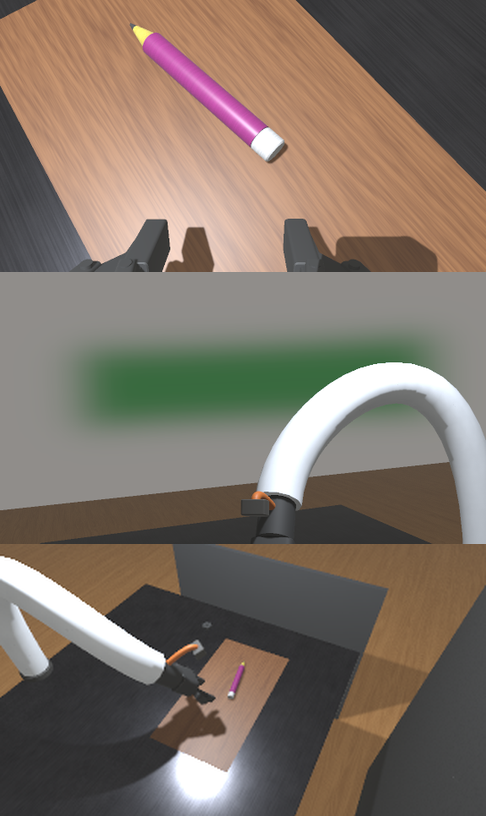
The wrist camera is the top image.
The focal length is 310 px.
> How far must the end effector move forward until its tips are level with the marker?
approx. 0.076 metres
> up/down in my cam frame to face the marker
up
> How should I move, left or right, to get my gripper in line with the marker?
left
